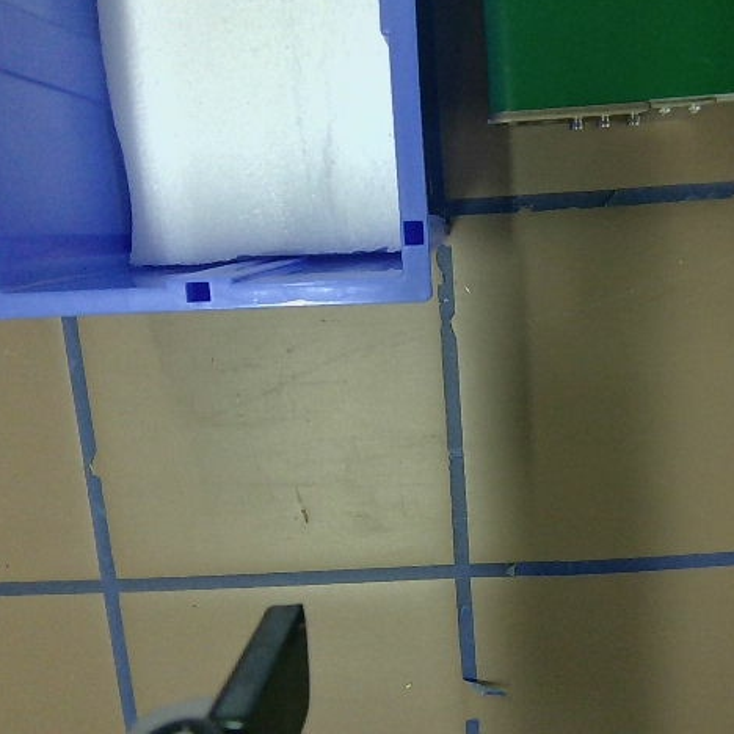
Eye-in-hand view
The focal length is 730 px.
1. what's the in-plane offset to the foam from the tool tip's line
Left by 0.134 metres, up by 0.174 metres.
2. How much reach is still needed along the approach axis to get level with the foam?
0.264 metres.
